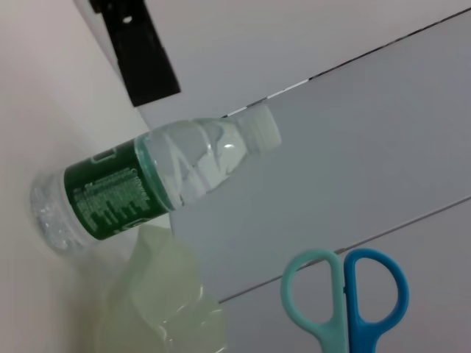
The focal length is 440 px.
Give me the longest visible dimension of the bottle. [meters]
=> 0.176 metres
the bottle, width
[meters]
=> 0.058 metres
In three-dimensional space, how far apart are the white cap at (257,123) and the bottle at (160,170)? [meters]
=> 0.074 metres
